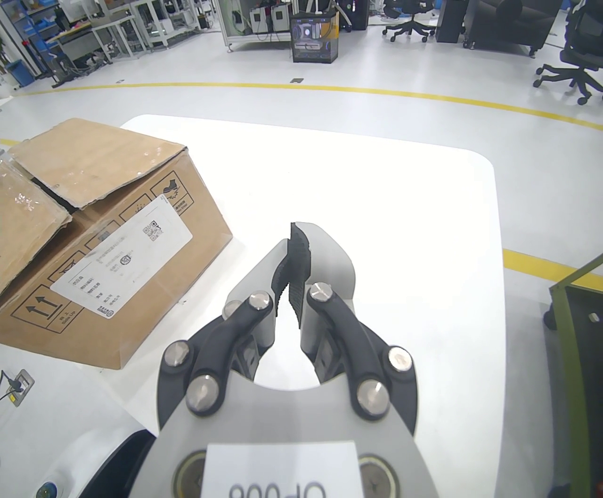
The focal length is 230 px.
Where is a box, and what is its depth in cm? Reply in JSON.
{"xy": [116, 223], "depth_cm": 21.5}
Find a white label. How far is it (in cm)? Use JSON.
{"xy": [103, 280], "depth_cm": 22.4}
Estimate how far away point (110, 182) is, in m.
0.222
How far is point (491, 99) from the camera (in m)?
1.653
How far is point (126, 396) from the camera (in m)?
0.258
